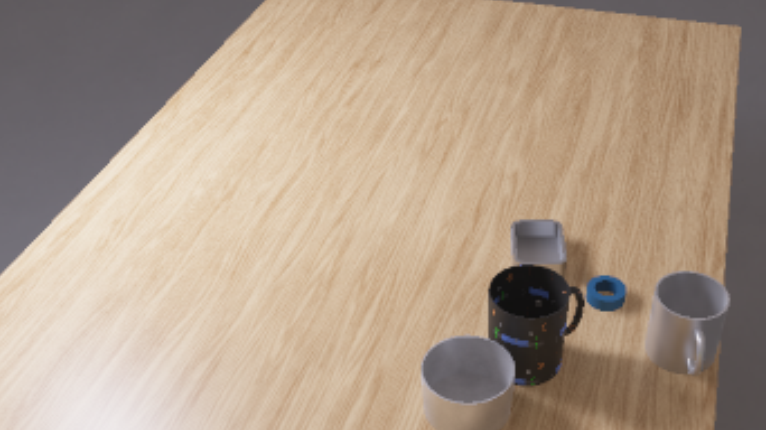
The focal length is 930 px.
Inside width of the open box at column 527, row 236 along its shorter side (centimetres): 6
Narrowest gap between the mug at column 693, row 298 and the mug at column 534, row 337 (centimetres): 8
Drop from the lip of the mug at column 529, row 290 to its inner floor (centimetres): 11
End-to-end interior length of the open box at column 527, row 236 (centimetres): 9
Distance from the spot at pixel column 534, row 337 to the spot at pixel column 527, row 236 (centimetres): 30
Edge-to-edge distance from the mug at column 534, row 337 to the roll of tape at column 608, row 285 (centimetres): 7
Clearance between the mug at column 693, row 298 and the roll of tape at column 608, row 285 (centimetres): 6
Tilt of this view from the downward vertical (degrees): 53
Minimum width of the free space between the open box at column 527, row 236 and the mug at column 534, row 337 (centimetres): 10
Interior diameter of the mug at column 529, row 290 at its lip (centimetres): 9
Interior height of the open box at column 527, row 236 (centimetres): 3
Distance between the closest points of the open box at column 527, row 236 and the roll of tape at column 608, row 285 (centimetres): 4
